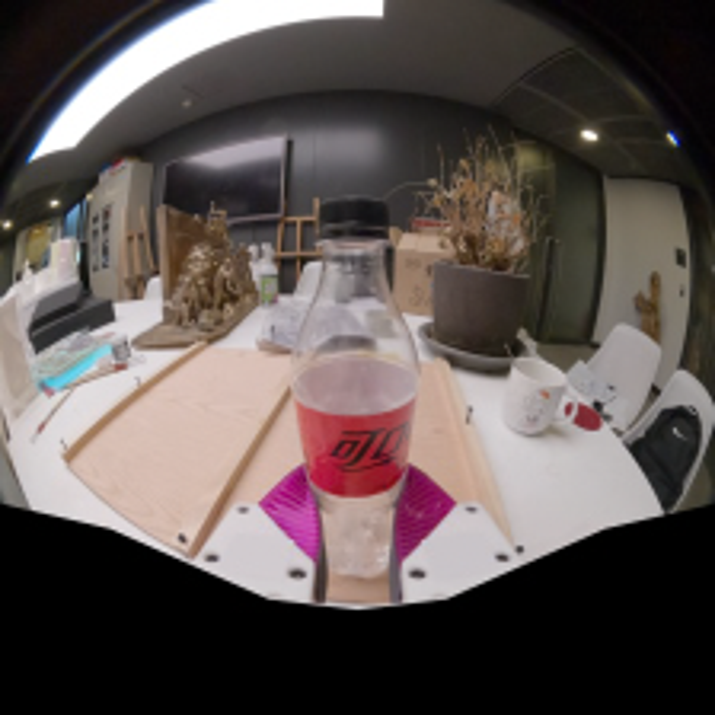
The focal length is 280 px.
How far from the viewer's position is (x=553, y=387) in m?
0.292

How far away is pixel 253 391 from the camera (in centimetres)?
43.1

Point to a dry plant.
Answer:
[489,228]

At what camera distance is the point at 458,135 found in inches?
77.61

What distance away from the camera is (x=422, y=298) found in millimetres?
878

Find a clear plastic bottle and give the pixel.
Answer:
(355,384)

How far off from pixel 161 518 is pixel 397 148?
288.6 cm

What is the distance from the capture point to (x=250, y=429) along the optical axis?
1.050ft

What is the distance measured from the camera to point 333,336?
3.43 inches

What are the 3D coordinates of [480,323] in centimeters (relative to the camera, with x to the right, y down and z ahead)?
(23.7, -6.3, 50.8)

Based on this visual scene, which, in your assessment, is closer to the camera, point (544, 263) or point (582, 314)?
point (544, 263)

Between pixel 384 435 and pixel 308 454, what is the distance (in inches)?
1.32

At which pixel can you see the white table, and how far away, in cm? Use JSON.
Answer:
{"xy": [576, 474], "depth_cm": 25.1}

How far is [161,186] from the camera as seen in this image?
6.887 feet

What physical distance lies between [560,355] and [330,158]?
3241 millimetres

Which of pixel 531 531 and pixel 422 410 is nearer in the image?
pixel 531 531

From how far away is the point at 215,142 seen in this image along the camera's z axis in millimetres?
1920

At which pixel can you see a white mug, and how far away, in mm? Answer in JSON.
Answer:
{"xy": [537, 400], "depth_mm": 307}

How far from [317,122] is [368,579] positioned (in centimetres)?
302.5

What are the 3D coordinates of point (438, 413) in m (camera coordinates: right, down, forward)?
(0.117, 0.084, 0.392)
